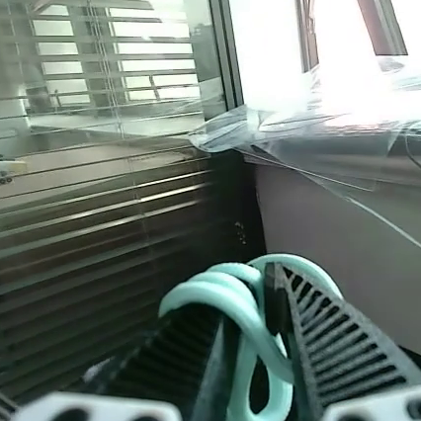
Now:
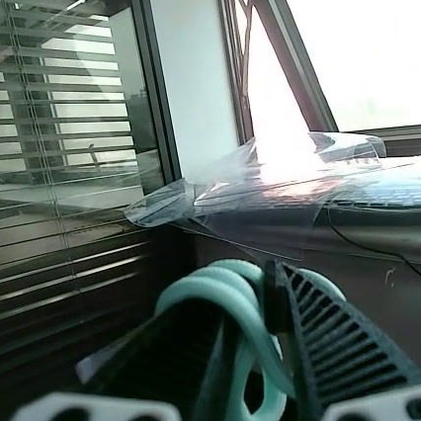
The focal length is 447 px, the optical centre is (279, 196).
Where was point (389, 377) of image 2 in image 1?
on the gripper
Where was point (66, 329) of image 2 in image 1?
[132, 251]
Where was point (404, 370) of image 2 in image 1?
on the gripper
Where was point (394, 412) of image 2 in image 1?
on the gripper
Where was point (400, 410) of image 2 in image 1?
on the gripper
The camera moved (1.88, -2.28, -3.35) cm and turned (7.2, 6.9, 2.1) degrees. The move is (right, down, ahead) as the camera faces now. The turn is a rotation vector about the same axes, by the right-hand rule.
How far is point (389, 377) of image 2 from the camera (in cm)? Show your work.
Same point in image 1: it moves with the camera, so can't triangulate
Depth ≈ 8.6 cm
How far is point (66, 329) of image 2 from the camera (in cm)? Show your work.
Same point in image 1: (132, 251)
Lens distortion: small
Corrected for the turn = (132, 251) rotated by (-7.2, -6.9, -2.1) degrees = (68, 320)
Disparity in y = 320 − 329 = -9 px, too small to triangulate
Depth ≈ 71.7 cm
